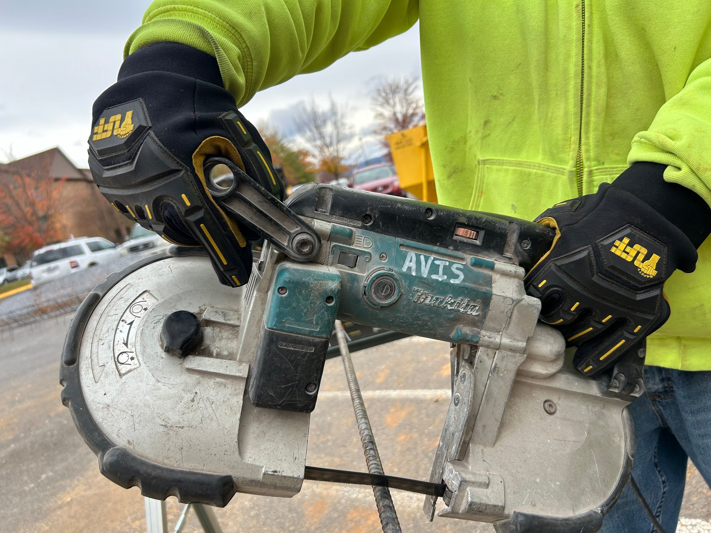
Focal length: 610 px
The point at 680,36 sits 50.6 cm from the camera.
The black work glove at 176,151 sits 46.5 cm from the camera.
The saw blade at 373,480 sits 57.7 cm from the camera.
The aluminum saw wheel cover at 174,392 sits 50.2 cm from the camera.
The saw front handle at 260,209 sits 49.2 cm from the camera.
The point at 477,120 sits 62.2 cm from the camera.
